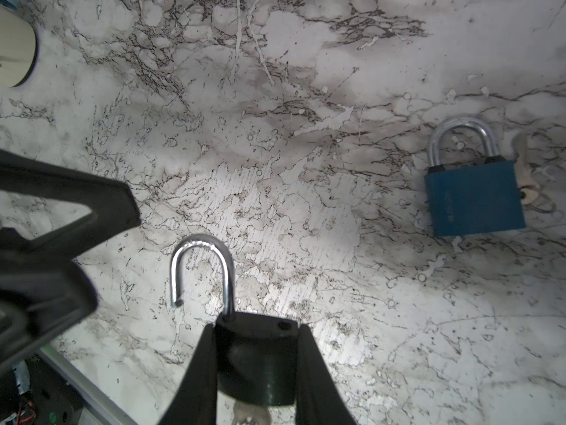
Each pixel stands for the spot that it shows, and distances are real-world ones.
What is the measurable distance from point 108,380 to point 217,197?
0.215 m

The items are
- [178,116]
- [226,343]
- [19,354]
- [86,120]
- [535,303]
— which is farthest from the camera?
[86,120]

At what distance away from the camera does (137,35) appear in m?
0.236

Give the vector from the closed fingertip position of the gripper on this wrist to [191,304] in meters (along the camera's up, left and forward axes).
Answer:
(-0.032, 0.076, 0.120)

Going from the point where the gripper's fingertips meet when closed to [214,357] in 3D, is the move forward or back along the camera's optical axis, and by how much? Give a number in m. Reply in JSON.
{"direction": "back", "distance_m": 0.018}

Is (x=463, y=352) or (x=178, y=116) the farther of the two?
(x=178, y=116)

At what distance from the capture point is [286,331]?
0.287ft

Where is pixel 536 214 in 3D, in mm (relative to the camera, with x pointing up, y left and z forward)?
(-1, -155, 161)

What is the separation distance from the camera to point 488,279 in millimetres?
166

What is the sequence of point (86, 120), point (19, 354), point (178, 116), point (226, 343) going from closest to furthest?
point (19, 354) < point (226, 343) < point (178, 116) < point (86, 120)

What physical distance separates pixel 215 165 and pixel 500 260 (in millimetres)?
217

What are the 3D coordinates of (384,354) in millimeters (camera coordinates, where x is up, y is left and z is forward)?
(-94, -71, 179)

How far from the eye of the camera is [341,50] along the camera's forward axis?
18.8cm

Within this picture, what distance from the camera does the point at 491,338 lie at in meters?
0.165

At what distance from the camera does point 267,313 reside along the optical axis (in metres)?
0.199

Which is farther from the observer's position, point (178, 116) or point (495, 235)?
point (178, 116)

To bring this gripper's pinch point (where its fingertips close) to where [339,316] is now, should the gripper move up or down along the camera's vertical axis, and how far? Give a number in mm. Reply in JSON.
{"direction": "down", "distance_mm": 26}

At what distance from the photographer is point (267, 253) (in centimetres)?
20.0

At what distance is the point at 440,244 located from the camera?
0.564ft

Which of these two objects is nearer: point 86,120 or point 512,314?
point 512,314

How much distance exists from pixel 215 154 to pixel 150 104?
0.094 metres

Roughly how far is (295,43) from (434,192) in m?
0.153

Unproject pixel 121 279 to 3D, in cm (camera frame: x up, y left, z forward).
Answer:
(-6.5, 16.8, 23.5)

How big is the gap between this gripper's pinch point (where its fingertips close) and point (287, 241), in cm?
10.4

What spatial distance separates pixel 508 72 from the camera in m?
0.164

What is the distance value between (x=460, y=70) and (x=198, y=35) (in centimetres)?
22.0

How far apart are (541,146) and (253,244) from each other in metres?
0.201
